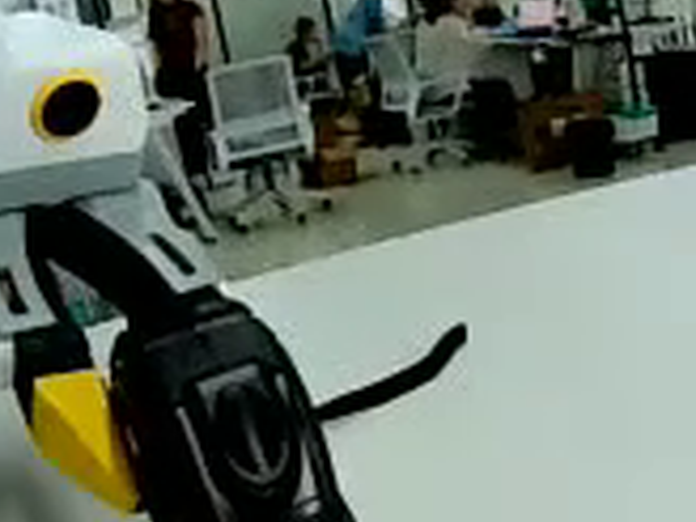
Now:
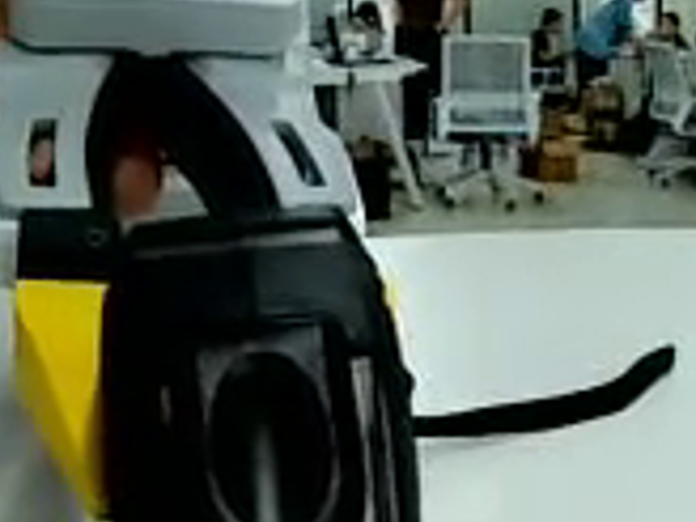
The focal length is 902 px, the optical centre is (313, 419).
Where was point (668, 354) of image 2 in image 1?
[461, 330]
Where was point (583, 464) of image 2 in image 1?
[412, 419]
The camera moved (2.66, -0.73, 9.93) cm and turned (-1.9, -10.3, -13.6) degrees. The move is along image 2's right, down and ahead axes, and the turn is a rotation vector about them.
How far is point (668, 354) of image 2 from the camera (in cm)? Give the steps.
In image 1: (461, 330)
Lens distortion: too large to triangulate
Depth by eye ≈ 29.2 cm
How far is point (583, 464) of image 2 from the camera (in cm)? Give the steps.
In image 1: (412, 419)
Lens distortion: too large to triangulate
Depth by eye ≈ 23.8 cm
